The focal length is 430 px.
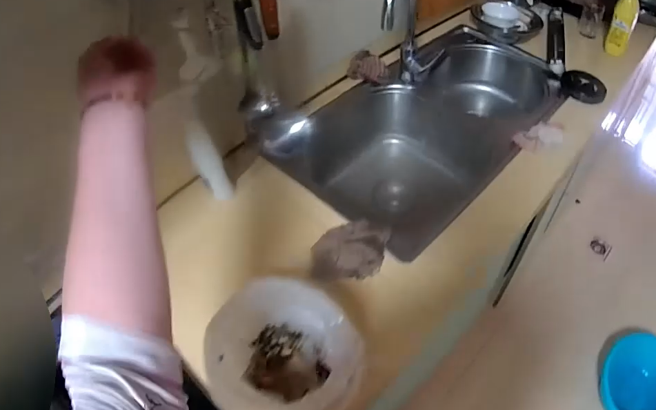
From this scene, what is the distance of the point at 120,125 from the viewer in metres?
0.314

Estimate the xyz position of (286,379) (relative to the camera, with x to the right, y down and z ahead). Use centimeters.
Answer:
(-6.1, 23.4, 54.4)

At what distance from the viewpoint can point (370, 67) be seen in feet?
3.420

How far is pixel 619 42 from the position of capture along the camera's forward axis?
98.9 centimetres

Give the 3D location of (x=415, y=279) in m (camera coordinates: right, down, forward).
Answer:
(0.143, 0.123, 0.687)

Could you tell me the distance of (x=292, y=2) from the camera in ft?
2.772

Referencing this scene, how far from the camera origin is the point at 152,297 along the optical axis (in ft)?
0.983

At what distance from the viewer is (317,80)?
1.052 meters

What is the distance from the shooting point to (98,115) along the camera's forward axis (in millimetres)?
308

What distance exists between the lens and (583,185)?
1.749 m

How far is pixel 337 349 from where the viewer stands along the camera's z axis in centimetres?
49.3
